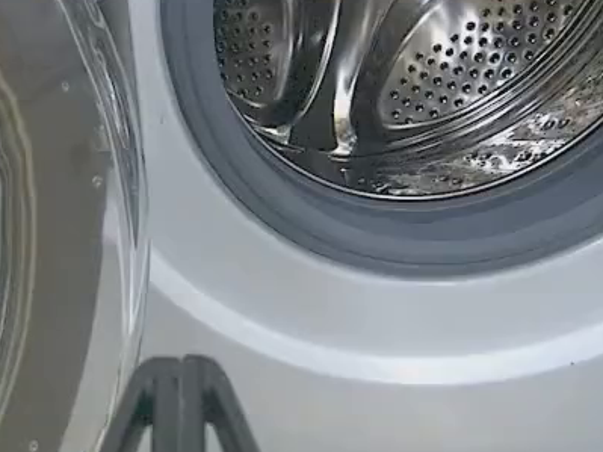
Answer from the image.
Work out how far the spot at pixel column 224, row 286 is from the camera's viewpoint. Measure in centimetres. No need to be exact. 52 cm
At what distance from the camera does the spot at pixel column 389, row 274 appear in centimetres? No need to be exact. 52 cm
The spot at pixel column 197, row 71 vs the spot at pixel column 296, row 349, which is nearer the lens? the spot at pixel column 197, row 71
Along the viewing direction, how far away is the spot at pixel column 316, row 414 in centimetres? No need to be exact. 56 cm
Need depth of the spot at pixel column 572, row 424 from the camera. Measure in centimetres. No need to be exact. 56 cm
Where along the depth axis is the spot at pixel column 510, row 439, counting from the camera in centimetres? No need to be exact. 57 cm
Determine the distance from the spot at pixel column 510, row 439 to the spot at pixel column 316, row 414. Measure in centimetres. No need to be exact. 15 cm
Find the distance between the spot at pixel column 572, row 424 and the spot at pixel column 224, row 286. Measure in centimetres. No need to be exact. 28 cm
